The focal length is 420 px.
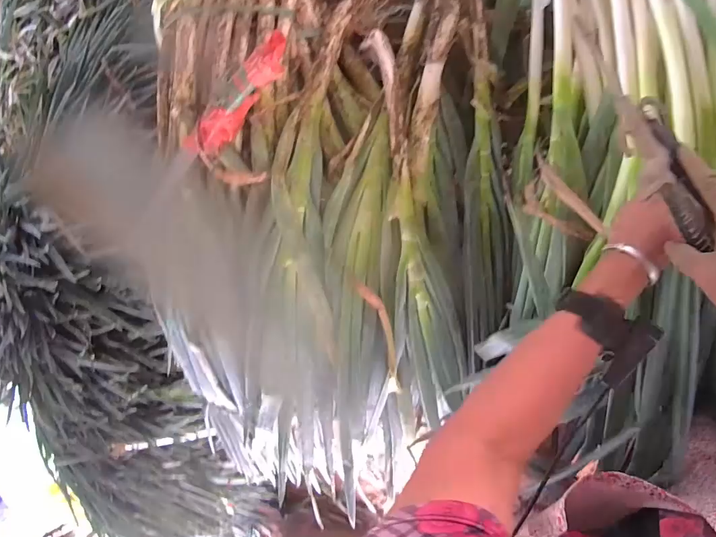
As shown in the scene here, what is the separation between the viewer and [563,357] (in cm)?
29.5

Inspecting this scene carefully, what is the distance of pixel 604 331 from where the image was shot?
11.64 inches

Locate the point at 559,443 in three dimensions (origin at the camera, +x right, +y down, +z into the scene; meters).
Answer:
(0.315, 0.297, 0.579)

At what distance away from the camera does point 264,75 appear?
0.433 m

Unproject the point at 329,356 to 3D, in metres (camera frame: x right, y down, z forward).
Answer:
(-0.045, 0.134, 0.628)

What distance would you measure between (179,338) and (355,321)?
0.321 metres

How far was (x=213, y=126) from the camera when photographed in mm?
500

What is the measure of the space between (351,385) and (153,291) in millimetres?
375

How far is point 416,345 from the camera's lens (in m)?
0.598

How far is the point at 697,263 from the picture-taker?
231 millimetres

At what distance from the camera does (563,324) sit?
0.304 meters

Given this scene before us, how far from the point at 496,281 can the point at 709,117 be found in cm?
39.7

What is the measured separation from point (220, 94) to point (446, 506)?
0.495 m

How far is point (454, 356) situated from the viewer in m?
0.611

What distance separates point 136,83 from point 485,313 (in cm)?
101.2

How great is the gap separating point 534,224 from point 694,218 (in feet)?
0.860

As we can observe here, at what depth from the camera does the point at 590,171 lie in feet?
1.455

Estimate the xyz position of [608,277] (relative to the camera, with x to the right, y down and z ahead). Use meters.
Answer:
(0.205, 0.011, 0.298)
